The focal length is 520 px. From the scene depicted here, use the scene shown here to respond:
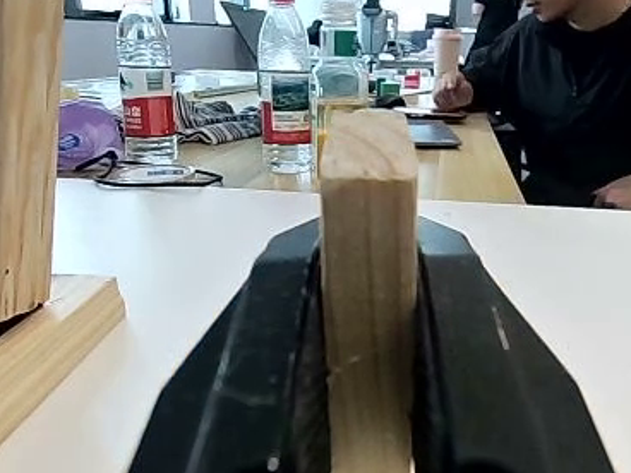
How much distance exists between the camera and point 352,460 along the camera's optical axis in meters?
0.087

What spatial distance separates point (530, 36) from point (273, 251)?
1130 mm

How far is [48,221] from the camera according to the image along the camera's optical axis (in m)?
0.277

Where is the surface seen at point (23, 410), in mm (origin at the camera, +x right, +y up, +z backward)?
(-131, -78, -253)

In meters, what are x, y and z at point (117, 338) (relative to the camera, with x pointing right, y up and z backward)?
(-0.113, -0.058, -0.315)

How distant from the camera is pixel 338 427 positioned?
3.31 inches

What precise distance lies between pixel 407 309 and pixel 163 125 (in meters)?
0.685

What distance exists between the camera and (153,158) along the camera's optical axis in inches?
27.97

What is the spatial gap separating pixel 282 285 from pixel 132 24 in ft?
2.376

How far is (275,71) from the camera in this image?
0.680 meters

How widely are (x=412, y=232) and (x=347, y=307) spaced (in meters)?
0.014

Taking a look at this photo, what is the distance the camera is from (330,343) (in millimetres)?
77

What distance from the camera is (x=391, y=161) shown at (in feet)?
0.236

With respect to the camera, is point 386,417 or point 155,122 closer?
point 386,417

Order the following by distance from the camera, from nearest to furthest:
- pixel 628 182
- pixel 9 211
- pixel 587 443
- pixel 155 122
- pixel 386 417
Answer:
1. pixel 587 443
2. pixel 386 417
3. pixel 9 211
4. pixel 155 122
5. pixel 628 182

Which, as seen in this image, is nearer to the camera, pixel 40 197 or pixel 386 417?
pixel 386 417

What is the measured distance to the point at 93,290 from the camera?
1.024ft
